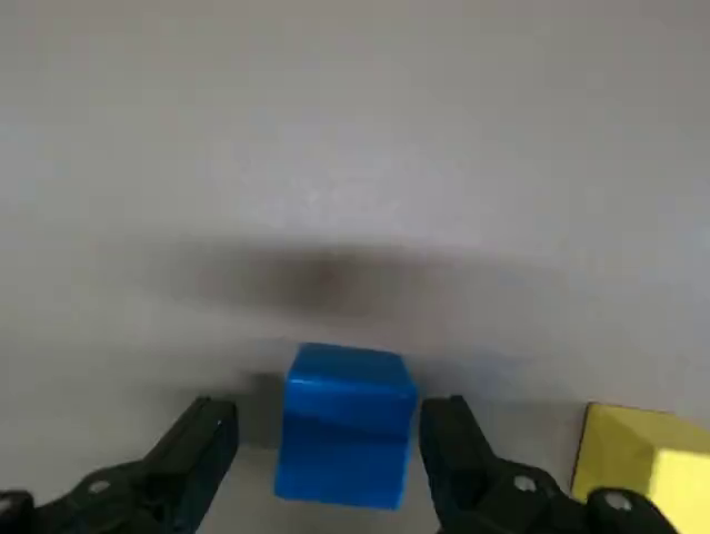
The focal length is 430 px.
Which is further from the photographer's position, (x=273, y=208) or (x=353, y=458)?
(x=273, y=208)

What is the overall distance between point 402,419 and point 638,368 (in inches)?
5.23

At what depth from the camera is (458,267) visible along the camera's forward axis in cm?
20.2

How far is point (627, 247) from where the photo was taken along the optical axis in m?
0.204

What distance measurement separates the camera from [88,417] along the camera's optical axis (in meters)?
0.203

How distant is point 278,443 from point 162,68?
180 millimetres

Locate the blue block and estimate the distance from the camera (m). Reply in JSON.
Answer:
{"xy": [346, 425], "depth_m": 0.157}

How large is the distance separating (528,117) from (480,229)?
56 millimetres

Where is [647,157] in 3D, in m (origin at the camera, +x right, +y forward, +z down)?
(0.138, 0.201, -0.052)

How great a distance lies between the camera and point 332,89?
0.194m

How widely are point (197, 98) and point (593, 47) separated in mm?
182

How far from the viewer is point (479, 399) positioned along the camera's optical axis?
20.8 centimetres

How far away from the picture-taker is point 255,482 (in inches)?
8.16

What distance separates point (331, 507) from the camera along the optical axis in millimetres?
209

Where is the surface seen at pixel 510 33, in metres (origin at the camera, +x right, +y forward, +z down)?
(0.071, 0.194, -0.106)

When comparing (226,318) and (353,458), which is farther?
(226,318)

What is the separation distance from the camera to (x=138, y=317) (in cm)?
20.0
